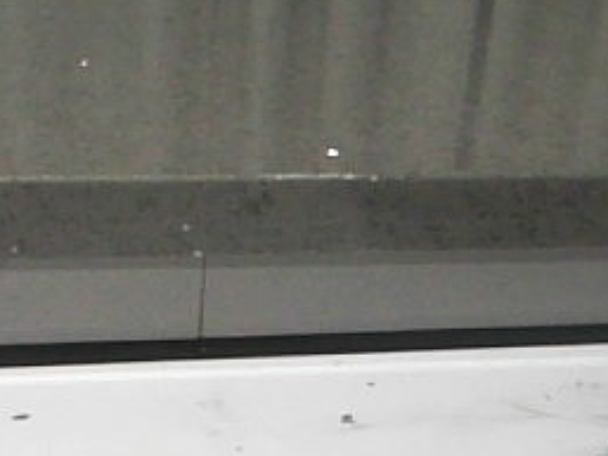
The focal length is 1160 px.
the surface at (254, 135) / the surface at (39, 232) distance (inches): 5
the surface at (254, 135) z-depth (inches): 23
the surface at (207, 131) z-depth (inches): 23
range the surface at (431, 294) to the surface at (207, 131) (inches): 6
closer one (the surface at (273, 419), the surface at (526, 147)): surface at (273, 419)
depth reading for the surface at (431, 294) (inches): 23
